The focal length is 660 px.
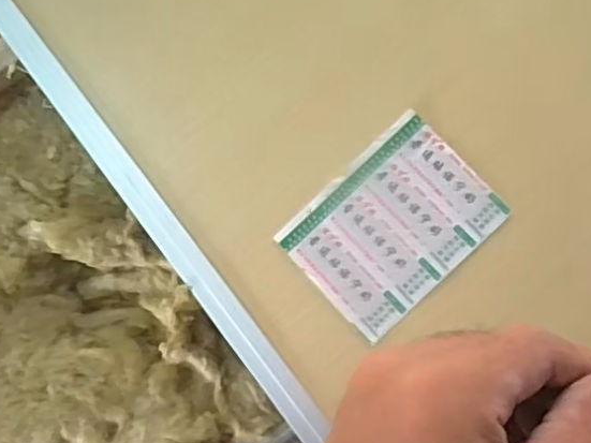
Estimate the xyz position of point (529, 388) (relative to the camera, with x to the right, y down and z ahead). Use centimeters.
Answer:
(7.6, 5.5, 21.4)

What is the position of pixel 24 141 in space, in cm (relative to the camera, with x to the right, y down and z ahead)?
(-17.3, -5.1, 42.8)

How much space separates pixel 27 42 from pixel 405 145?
23.5 cm

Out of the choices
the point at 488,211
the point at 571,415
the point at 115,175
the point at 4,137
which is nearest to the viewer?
the point at 571,415

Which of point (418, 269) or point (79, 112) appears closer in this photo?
point (418, 269)

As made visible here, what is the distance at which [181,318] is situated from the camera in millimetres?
387

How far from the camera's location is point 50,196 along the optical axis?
1.376 feet

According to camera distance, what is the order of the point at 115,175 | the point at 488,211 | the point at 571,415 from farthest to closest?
1. the point at 115,175
2. the point at 488,211
3. the point at 571,415

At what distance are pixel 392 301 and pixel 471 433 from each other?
0.16 m

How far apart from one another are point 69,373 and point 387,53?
0.873 ft

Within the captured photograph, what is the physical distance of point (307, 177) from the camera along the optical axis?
1.218ft

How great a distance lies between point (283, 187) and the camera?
1.219 ft

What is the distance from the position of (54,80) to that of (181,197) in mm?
109

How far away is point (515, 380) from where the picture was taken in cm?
20.9

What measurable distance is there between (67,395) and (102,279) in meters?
0.07

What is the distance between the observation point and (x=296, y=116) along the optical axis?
375mm

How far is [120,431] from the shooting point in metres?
0.39

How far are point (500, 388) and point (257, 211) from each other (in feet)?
0.64

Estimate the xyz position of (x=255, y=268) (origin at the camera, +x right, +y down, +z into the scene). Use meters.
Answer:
(-0.022, 0.026, 0.367)

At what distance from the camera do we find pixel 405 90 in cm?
36.9

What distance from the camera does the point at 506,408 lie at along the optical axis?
8.07 inches

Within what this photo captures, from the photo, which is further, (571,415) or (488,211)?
(488,211)

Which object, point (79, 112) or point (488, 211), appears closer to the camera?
point (488, 211)
